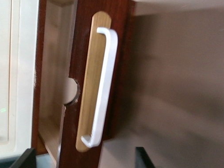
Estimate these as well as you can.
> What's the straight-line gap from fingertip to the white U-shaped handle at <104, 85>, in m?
0.090 meters.
